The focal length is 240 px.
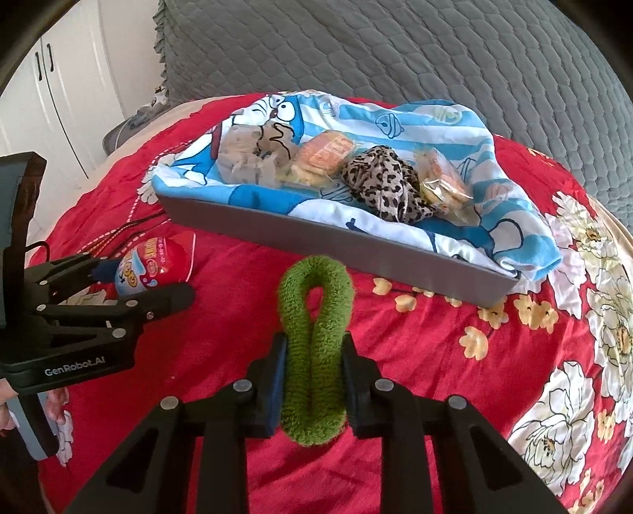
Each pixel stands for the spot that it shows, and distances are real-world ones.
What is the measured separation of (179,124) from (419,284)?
0.48 metres

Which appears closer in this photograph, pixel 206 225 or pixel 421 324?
pixel 421 324

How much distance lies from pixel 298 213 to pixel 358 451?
0.457 ft

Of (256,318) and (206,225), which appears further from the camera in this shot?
(206,225)

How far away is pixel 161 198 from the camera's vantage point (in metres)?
0.18

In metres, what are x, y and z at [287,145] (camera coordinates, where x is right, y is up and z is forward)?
(-0.026, 0.125, 0.207)

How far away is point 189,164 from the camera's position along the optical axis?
0.677 ft

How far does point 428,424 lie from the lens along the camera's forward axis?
6.3 centimetres

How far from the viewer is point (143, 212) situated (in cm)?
22.2

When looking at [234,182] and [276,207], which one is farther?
[234,182]

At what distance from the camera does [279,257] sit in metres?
0.17

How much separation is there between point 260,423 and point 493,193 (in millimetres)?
206

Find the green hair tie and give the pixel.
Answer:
(314, 347)

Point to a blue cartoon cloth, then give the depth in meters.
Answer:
(435, 118), 0.216 meters

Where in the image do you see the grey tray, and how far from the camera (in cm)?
(317, 241), 15.5 cm

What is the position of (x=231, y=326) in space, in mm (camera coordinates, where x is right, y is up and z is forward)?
(-52, -32, 145)

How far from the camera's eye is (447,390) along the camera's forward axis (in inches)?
4.37

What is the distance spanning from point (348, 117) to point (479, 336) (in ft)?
0.94

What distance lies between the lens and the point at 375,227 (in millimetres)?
134

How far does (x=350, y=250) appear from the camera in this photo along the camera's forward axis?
15.0 centimetres

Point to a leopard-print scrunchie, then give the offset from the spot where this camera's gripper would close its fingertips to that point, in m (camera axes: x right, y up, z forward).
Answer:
[379, 186], offset (0.042, 0.096, 0.020)
